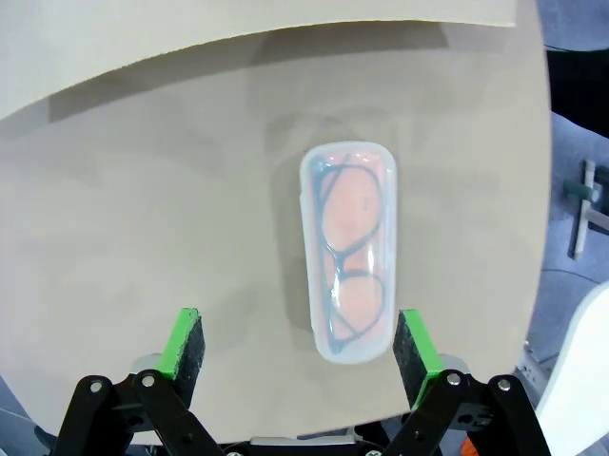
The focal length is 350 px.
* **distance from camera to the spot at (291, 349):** 26.2 centimetres
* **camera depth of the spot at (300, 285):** 24.6 centimetres
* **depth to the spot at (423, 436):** 7.2 centimetres
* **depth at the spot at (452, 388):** 8.9 centimetres
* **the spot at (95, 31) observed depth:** 12.0 centimetres
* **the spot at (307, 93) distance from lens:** 20.7 centimetres
